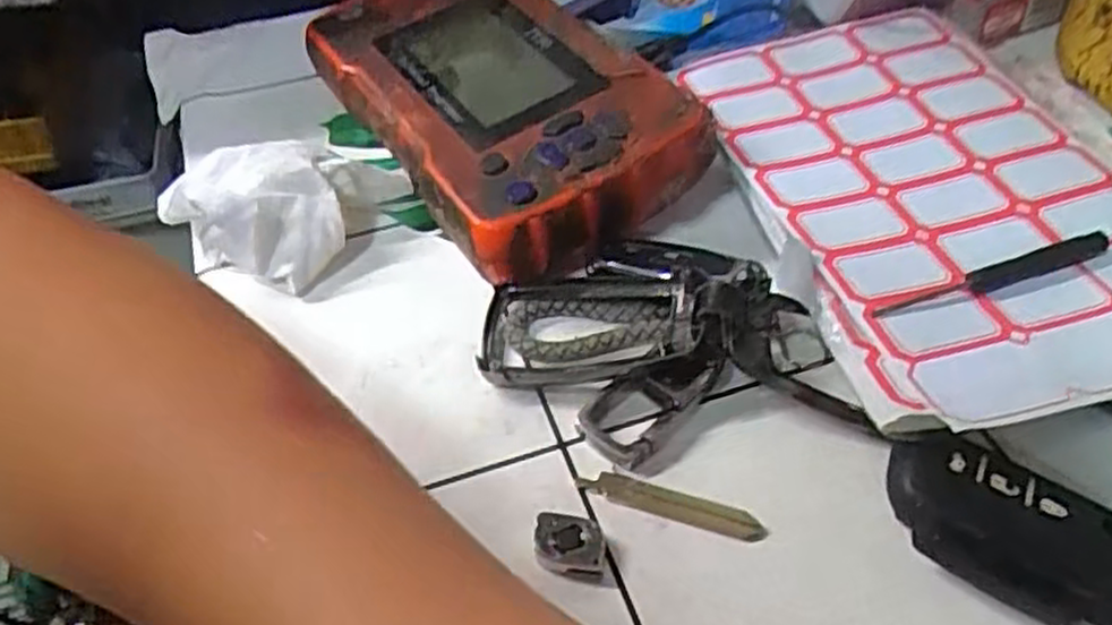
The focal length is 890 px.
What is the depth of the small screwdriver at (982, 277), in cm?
27.3
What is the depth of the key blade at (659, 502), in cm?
25.6
